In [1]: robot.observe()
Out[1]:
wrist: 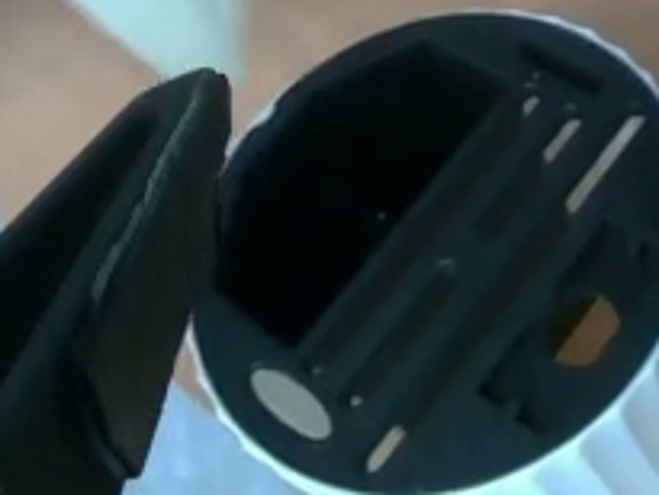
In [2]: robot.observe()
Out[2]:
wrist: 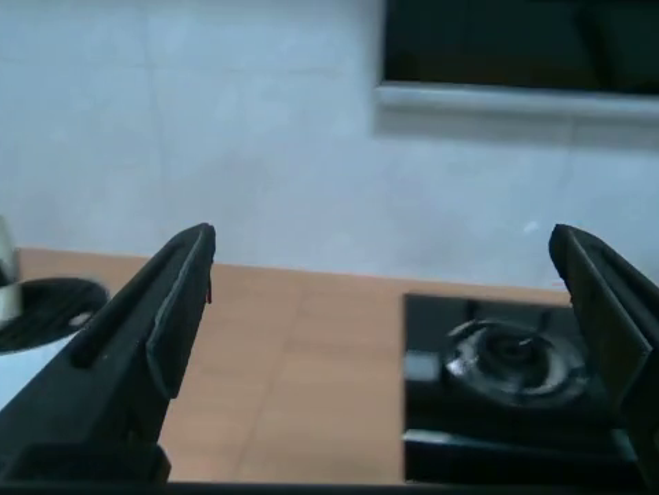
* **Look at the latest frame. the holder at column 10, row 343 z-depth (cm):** 40.6
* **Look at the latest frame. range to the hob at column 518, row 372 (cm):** 65.4
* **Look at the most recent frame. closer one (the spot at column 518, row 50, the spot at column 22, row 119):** spot at column 518, row 50
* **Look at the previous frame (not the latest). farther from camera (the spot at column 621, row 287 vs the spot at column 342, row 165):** spot at column 342, row 165
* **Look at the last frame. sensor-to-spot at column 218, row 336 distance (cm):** 74.2
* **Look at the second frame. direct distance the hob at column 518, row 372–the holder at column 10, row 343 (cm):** 62.3
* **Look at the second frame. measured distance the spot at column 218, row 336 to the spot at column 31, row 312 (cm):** 32.2
